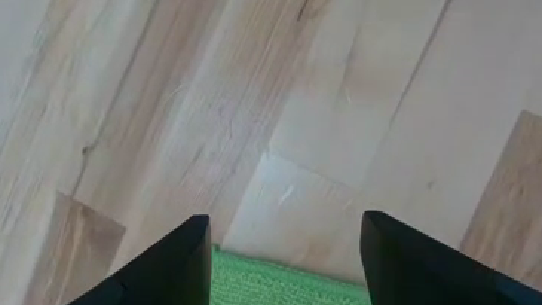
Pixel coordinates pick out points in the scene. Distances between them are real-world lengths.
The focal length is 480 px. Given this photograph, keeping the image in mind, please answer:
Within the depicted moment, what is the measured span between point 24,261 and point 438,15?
0.723ft

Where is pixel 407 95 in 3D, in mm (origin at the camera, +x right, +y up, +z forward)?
(56, 23, 203)

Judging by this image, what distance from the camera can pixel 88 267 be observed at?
221 mm

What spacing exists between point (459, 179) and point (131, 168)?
0.14 metres

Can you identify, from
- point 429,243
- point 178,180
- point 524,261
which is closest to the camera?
point 429,243

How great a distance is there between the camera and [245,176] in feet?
0.70

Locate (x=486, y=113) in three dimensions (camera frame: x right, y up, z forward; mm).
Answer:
(86, 15, 198)

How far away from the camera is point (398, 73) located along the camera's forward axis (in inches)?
8.05

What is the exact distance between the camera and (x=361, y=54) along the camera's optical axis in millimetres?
207

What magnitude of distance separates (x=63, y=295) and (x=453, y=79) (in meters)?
0.20

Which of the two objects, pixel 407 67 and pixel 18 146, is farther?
pixel 18 146

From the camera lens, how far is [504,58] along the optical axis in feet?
0.65

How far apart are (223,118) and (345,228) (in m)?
0.07

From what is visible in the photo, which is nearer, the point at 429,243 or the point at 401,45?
the point at 429,243

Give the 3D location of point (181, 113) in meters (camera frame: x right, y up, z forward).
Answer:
(-0.041, 0.018, 0.219)

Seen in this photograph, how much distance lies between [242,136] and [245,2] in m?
0.06

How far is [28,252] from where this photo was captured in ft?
0.74

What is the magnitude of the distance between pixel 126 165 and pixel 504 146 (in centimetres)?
16.2

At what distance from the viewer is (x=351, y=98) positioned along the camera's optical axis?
0.21m

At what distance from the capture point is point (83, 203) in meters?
0.22

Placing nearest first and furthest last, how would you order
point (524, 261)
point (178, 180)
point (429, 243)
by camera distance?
point (429, 243)
point (524, 261)
point (178, 180)

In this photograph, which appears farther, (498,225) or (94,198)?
(94,198)

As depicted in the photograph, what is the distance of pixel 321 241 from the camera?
20.5 centimetres
